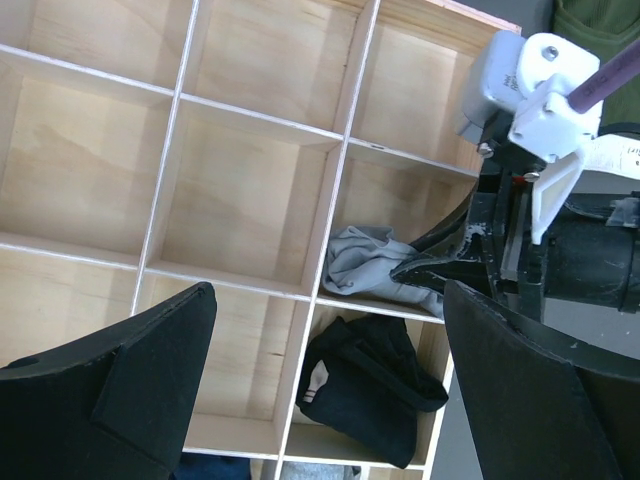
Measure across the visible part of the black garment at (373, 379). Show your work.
Actual size ≈ 8.4 cm
Opposite edges: (344, 432), (404, 324)
Size in the image = √((404 - 344)² + (432 - 324)²) = 124 px
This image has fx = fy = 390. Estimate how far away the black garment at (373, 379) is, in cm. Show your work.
Depth = focal length · actual size / size in the image = 390 · 8.4 / 124 = 26.4 cm
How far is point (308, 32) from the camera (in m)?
0.30
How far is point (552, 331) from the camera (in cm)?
9.4
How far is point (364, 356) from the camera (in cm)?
26.9
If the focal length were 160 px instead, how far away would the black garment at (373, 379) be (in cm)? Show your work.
Depth = focal length · actual size / size in the image = 160 · 8.4 / 124 = 10.8 cm
